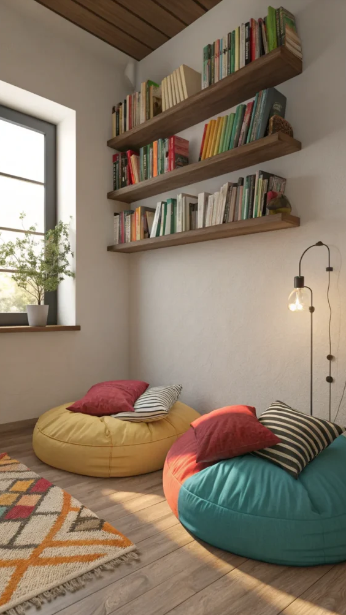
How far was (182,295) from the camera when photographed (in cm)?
324

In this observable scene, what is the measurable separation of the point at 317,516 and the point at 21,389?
7.75 feet

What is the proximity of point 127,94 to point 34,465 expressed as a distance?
3.28 m

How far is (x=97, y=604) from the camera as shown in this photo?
51.2 inches

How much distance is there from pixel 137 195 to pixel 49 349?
148cm

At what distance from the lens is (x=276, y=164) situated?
259cm

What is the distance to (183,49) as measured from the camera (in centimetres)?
330

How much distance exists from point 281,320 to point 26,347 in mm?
1926

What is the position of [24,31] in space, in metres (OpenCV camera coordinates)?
(-1.14, -2.12, 3.16)

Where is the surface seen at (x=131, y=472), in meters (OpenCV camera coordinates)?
(-0.23, 0.93, 2.31)

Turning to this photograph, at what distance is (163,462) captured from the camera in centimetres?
240

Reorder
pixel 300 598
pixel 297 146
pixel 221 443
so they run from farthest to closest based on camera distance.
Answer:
pixel 297 146 → pixel 221 443 → pixel 300 598

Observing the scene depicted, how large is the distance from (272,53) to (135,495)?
2517mm

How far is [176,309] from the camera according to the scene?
130 inches

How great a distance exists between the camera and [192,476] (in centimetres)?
181

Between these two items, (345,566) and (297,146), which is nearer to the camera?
(345,566)

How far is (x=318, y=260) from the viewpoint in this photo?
237 cm

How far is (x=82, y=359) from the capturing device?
3484 millimetres

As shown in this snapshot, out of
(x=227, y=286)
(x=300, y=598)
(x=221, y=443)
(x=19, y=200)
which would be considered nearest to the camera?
(x=300, y=598)

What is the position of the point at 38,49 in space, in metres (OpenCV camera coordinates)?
(-1.06, -2.04, 3.24)

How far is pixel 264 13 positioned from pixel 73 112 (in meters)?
1.64

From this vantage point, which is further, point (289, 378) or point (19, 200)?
point (19, 200)

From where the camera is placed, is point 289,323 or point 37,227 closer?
point 289,323
